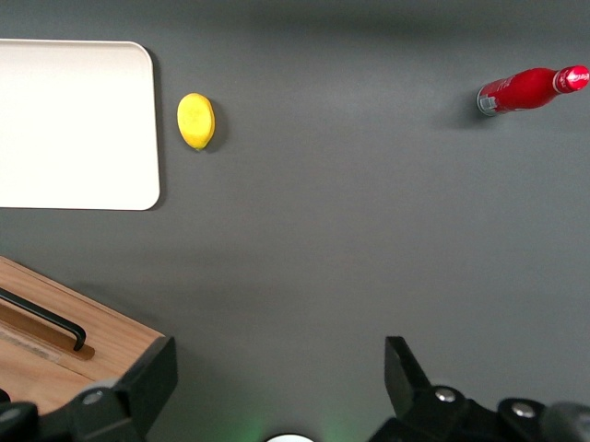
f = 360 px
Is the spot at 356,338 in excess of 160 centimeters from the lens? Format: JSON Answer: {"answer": false}
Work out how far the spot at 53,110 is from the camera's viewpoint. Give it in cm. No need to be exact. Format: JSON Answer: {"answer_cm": 58}
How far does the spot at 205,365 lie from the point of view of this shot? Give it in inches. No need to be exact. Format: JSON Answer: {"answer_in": 27}
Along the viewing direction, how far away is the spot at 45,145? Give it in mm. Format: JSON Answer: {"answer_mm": 593}
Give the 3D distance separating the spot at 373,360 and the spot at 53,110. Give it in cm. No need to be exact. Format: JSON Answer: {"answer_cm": 71}
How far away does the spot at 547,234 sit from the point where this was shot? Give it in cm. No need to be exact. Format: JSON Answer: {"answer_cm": 63}
